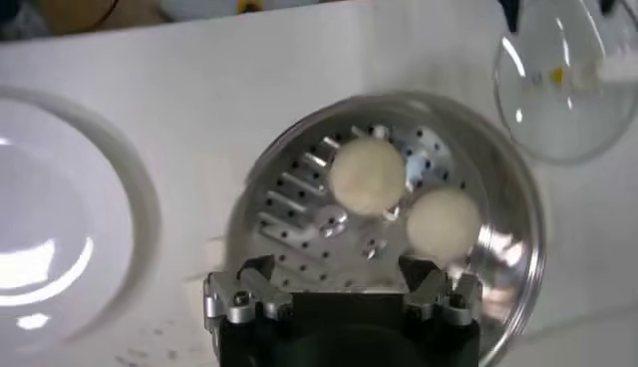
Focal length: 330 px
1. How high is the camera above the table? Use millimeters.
It's 482 millimeters up.
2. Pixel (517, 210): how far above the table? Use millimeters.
It's 199 millimeters up.
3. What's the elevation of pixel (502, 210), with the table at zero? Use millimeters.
It's 178 millimeters up.
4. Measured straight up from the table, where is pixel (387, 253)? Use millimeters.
Its height is 152 millimeters.
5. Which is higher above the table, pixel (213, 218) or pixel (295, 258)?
It's pixel (295, 258).
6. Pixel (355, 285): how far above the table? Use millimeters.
Its height is 149 millimeters.
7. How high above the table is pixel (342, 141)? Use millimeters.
It's 151 millimeters up.
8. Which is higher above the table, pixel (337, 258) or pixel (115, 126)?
It's pixel (337, 258).
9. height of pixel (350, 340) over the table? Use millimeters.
It's 384 millimeters up.
